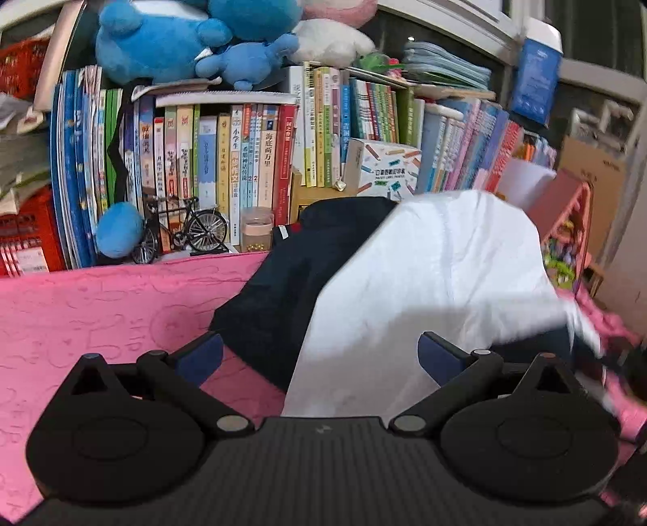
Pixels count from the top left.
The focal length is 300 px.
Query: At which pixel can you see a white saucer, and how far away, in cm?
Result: I'd need a view that shows the white saucer, and this one doesn't.
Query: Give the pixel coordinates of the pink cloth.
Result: x=101, y=307
